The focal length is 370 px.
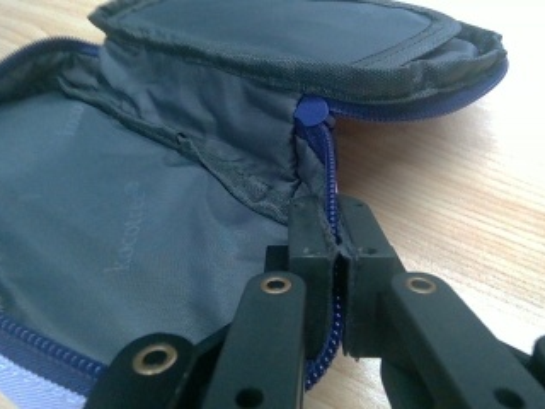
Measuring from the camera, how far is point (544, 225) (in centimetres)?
13.5

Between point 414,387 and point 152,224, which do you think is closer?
point 414,387

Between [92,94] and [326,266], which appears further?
[92,94]

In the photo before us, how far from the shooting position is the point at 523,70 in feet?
0.593

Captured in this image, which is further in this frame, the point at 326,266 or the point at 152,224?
the point at 152,224

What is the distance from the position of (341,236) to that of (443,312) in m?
0.031

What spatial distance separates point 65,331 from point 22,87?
0.159 metres

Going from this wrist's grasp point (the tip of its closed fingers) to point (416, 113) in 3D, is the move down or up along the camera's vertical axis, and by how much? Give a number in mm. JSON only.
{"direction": "up", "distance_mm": 39}

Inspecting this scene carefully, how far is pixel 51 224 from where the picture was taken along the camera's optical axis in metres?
0.147

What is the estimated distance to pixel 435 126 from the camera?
0.170 m

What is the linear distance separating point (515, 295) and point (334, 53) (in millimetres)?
105

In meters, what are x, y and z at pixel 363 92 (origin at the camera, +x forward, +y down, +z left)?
(0.117, -0.036, -0.029)

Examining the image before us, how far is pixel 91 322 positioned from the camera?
10.7cm

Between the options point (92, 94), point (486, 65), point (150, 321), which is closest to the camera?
point (150, 321)

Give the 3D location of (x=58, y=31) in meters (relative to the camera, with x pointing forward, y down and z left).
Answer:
(0.269, -0.122, 0.151)

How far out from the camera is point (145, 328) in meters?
0.105

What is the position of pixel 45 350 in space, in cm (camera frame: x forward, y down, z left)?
(8.5, 3.2, 5.0)

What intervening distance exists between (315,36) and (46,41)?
0.152 m

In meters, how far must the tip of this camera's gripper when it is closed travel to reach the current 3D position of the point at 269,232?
0.026

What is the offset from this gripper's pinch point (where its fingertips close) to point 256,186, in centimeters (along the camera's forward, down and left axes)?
(3.6, -1.3, 2.2)

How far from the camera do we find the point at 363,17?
0.520ft

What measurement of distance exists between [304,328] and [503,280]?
10.1cm

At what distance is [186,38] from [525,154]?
15.9cm

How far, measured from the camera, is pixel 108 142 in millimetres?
184

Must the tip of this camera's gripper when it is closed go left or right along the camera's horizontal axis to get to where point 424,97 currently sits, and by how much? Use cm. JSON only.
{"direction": "right", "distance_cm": 3.7}

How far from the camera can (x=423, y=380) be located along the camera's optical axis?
58 millimetres

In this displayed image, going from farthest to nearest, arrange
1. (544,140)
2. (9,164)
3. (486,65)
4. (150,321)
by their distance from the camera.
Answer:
(9,164) → (544,140) → (486,65) → (150,321)
